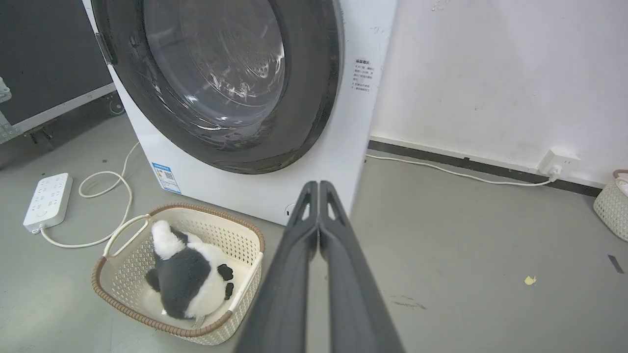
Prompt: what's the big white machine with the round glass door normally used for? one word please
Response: laundry

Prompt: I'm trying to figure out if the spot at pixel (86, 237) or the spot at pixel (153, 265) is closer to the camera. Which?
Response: spot at pixel (153, 265)

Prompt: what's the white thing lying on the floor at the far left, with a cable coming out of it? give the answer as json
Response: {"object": "power strip"}

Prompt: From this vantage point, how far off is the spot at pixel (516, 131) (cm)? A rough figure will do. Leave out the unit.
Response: 84

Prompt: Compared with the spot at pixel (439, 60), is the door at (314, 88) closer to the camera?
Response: yes

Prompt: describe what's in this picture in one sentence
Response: a robot gripper points out over a grey floor, with a white front-loading washing machine, a beige basket holding a black, grey and white plush toy, a white power strip and a wall outlet with a cable plugged in.

